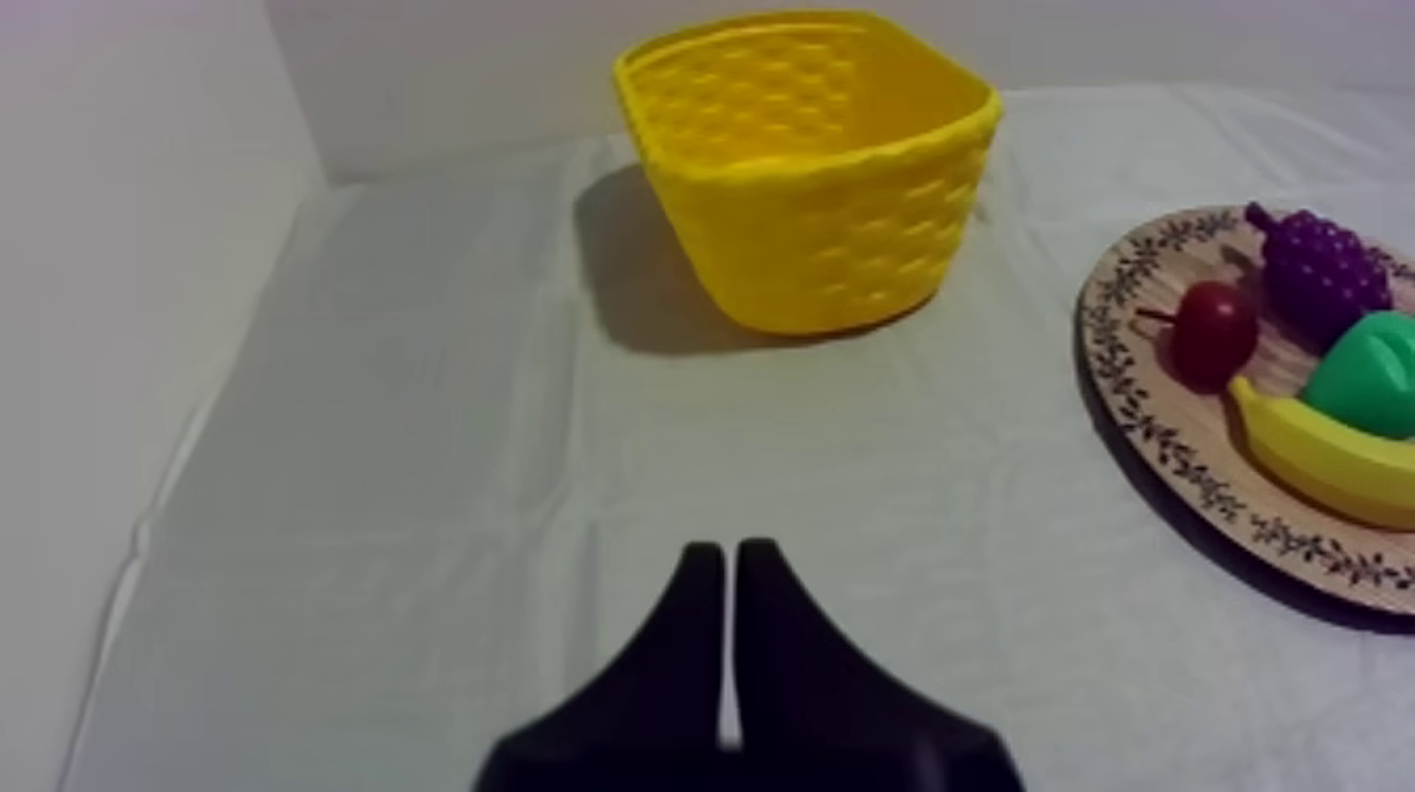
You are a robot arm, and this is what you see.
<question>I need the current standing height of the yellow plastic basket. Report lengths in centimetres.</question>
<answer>around 11.3 centimetres</answer>
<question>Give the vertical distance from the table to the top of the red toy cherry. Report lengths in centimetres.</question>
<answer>around 4.4 centimetres</answer>
